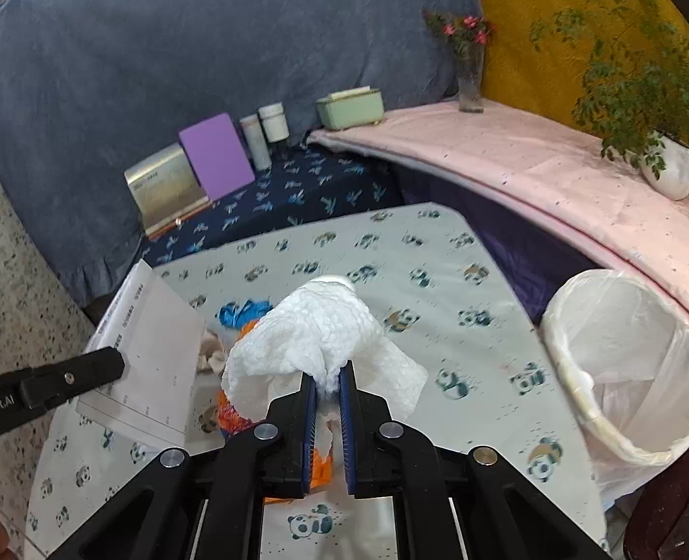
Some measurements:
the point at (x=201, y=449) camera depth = 23.2 centimeters
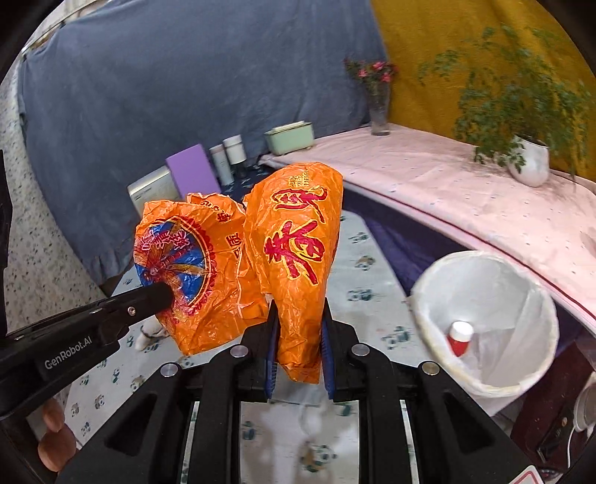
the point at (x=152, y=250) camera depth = 13.0 centimeters
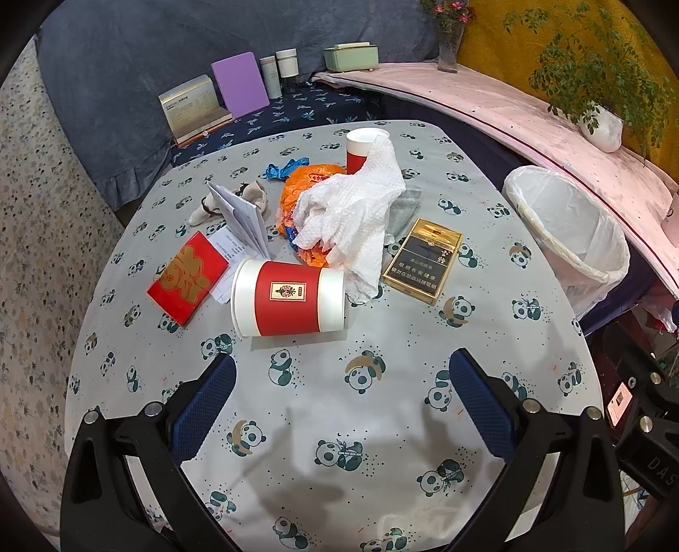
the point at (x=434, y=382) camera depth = 18.9 centimeters
